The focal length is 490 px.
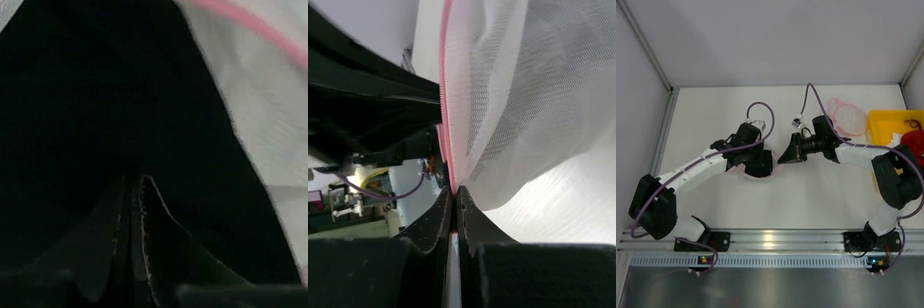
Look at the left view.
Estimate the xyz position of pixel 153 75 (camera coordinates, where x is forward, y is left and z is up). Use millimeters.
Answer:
(177, 0, 29)

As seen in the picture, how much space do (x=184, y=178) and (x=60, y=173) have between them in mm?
45

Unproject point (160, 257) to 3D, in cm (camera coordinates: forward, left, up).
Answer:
(8.5, -0.1, -1.7)

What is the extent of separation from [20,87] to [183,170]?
66 millimetres

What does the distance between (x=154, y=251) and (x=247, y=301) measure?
5.5 centimetres

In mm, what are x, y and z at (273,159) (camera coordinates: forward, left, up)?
(186, -44, -2)

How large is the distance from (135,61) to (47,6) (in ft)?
0.121

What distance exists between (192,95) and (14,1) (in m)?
0.070

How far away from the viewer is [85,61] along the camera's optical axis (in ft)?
0.571

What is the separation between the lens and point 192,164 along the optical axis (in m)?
0.179

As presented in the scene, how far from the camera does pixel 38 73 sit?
0.571 feet

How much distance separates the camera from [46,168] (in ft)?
0.581

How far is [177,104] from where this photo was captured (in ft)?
0.587

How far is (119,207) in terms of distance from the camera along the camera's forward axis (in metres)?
0.113

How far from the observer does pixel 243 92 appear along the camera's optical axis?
187 mm

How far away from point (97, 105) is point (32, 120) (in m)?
0.024

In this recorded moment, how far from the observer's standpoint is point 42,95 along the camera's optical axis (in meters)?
0.175

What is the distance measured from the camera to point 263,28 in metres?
0.128
